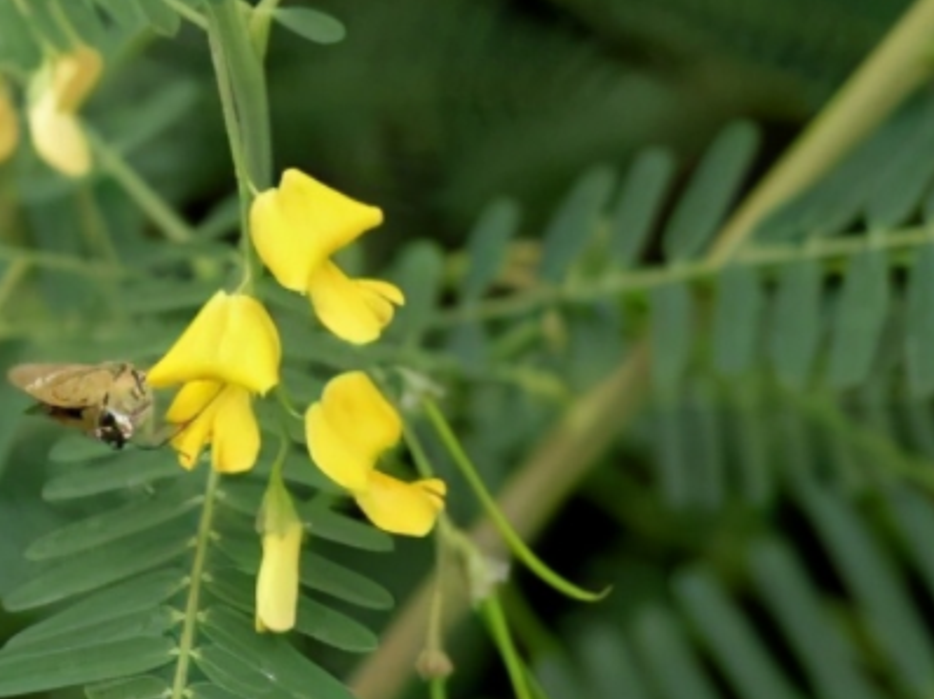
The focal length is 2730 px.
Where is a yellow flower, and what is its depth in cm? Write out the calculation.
Pixel: (310, 249)
Endpoints: (275, 188), (376, 336)
Span in pixels = sqrt((376 - 275)^2 + (336 - 188)^2) = 179 px
True span ≈ 1.6 cm
Depth = focal length * true span / span in pixels = 2730 * 1.6 / 179 = 24.4 cm
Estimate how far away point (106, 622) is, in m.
0.26
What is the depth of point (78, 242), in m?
0.36
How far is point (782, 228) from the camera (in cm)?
33.3
